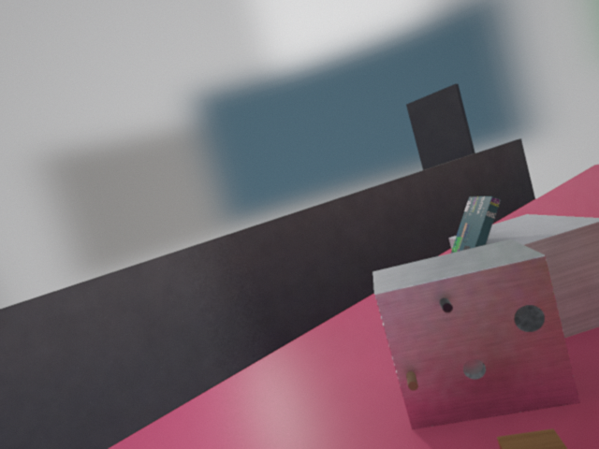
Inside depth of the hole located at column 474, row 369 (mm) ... 8
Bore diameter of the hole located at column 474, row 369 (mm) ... 17
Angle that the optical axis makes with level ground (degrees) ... 5
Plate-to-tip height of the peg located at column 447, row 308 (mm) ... 12
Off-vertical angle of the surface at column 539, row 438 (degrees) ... 90
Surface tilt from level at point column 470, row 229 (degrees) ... 56
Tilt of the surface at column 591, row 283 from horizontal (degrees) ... 90
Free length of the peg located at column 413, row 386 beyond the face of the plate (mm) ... 16
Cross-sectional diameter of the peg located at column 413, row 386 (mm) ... 8
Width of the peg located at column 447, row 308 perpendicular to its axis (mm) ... 8
